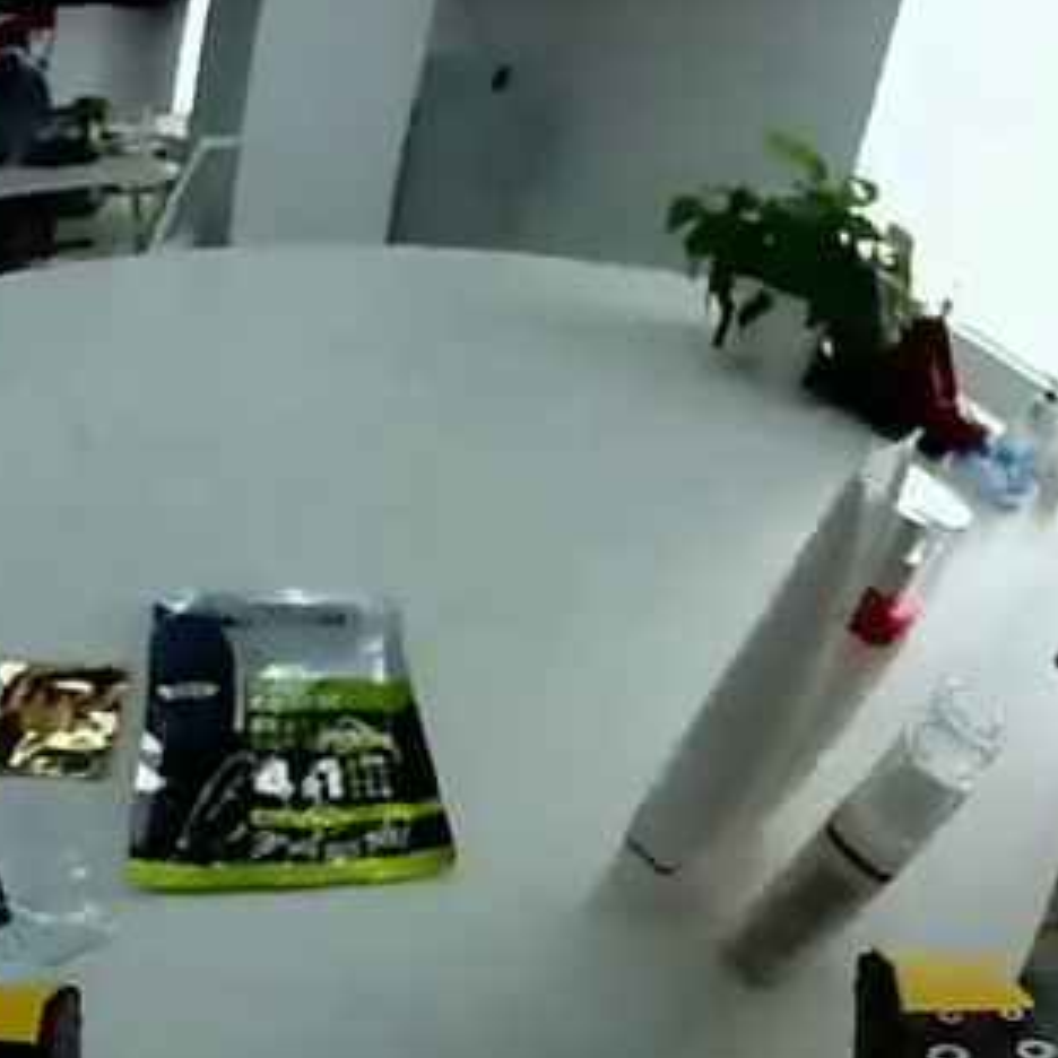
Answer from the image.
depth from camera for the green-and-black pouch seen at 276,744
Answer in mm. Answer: Approximately 278 millimeters.
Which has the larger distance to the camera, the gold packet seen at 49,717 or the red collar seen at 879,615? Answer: Probably the gold packet.
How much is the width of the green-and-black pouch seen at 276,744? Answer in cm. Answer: My estimate is 11.5 centimeters.
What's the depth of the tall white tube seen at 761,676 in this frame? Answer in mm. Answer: I'd say 173 millimeters.
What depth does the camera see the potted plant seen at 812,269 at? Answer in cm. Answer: Maybe 73.7 centimeters.
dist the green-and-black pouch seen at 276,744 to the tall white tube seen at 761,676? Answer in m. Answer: 0.186 meters or so.
